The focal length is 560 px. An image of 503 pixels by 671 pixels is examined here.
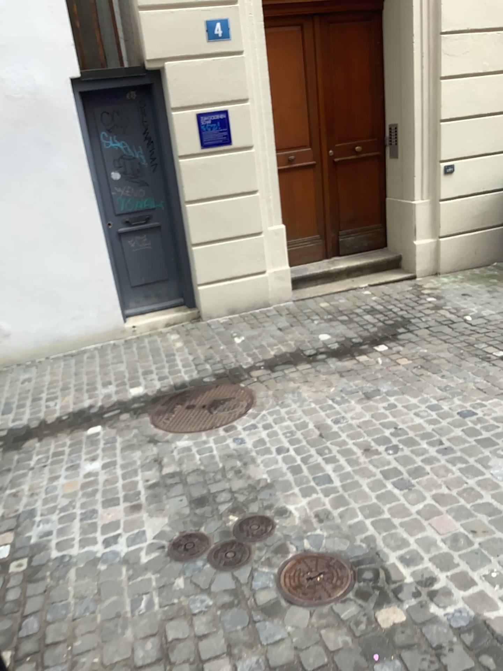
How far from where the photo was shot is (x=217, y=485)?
2.82m

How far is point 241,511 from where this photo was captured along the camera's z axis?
2.59 metres

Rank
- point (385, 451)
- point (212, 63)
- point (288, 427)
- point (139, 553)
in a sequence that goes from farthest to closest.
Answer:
point (212, 63)
point (288, 427)
point (385, 451)
point (139, 553)

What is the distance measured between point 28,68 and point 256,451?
335 centimetres

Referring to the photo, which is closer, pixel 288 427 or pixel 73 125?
pixel 288 427

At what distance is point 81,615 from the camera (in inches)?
83.0

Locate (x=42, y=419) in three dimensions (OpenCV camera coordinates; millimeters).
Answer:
(-1446, 633, 3900)

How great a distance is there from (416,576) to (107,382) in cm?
287

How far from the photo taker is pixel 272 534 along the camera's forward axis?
2398 millimetres

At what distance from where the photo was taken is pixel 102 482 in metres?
3.01

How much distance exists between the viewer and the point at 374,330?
460 cm

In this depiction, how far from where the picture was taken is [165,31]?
445cm

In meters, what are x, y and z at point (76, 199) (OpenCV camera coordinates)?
(-1.44, -1.06, 4.63)

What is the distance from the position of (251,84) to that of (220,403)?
2861mm

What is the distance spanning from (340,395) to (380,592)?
1.66 metres

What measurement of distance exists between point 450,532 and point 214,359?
254 cm

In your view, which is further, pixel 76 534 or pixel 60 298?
pixel 60 298

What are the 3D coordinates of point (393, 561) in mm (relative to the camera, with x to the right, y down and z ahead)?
(544, 887, 2143)

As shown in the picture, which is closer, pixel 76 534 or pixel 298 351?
pixel 76 534

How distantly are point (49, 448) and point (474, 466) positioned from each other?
8.05ft

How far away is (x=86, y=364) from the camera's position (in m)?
4.66

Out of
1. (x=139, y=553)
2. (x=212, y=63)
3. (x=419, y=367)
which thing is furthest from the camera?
(x=212, y=63)

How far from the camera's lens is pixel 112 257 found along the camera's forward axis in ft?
16.2
